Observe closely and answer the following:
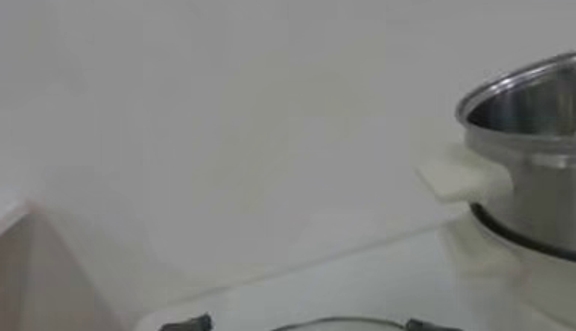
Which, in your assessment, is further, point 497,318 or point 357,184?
point 357,184

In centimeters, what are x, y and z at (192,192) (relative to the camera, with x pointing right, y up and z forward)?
(-12.4, -3.5, 65.1)

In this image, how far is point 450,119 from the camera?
0.64 m

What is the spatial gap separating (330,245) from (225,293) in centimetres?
15.7

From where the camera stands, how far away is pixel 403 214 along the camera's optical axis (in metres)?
0.67

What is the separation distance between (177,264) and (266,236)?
129 mm

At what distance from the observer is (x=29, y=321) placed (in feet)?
2.25

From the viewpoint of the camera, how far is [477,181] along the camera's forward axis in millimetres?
303

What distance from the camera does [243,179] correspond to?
2.129ft

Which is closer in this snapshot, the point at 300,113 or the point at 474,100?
the point at 474,100

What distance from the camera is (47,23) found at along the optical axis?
0.59 metres

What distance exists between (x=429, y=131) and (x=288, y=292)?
0.27m

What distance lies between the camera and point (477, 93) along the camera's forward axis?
1.321 ft

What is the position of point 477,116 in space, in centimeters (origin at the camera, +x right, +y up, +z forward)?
(14.6, 3.7, 38.6)

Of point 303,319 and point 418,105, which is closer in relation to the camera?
point 303,319

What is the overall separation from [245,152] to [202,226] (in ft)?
0.38

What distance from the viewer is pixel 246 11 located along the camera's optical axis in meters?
0.60

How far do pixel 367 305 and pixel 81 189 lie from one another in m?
0.39

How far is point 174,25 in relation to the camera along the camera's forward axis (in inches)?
23.60

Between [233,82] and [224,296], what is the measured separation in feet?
0.93

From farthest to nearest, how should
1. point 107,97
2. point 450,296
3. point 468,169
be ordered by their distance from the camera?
point 107,97
point 450,296
point 468,169

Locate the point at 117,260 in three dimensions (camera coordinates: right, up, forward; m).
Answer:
(-0.231, -0.129, 0.671)

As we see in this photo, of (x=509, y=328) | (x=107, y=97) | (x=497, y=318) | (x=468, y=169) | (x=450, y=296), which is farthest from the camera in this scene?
(x=107, y=97)
